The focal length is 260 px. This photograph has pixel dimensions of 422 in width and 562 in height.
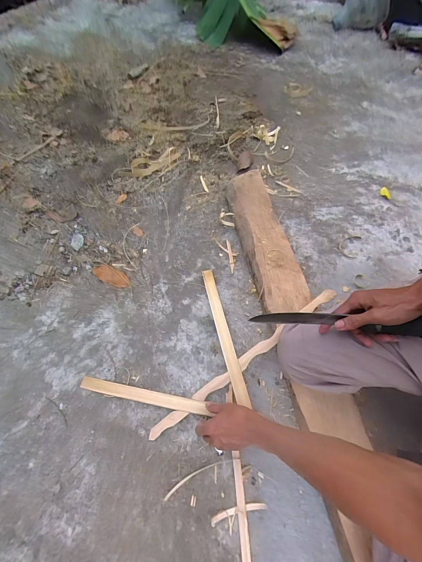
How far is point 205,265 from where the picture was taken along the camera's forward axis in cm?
77.1

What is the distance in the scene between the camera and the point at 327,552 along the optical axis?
48.7 centimetres

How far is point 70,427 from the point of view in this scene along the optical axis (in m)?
0.589

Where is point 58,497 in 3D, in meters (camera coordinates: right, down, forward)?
(-0.310, 0.442, 0.531)

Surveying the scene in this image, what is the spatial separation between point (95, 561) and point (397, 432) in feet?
2.129

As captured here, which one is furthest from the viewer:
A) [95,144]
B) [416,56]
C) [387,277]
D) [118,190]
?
[416,56]

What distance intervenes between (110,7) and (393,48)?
152.3 centimetres

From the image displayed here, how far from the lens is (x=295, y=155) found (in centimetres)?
96.2

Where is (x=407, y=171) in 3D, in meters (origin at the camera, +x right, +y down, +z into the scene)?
(0.689, -0.386, 0.916)

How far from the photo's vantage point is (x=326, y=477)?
0.960 ft

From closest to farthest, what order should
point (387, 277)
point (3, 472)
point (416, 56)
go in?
1. point (3, 472)
2. point (387, 277)
3. point (416, 56)

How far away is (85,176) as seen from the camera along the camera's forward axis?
0.927m

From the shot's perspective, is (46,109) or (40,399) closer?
(40,399)

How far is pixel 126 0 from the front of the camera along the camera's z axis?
146.1cm

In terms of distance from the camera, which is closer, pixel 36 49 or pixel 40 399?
pixel 40 399

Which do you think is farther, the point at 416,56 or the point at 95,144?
the point at 416,56

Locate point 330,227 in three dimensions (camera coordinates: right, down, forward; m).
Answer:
(0.373, -0.168, 0.818)

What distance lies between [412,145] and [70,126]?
1.321 metres

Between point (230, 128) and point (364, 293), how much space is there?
2.897 ft

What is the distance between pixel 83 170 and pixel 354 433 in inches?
43.68

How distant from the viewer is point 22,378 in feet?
2.081

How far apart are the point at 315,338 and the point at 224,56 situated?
1425 millimetres

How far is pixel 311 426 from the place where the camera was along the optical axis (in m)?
0.531
